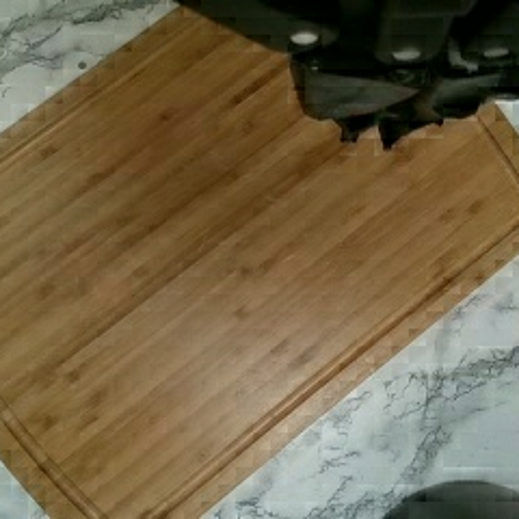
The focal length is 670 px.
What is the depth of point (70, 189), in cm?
47.3
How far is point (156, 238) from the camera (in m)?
0.47
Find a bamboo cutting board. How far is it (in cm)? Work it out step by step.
Location: (171, 264)
Opposite edges: (90, 71), (337, 400)
Span in the image = sqrt((337 - 90)**2 + (400 - 71)**2) = 411 px
Physical span ~ 29.3 cm
Depth = focal length * physical span / span in the image = 670 * 29.3 / 411 = 47.8 cm
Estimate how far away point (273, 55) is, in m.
0.49
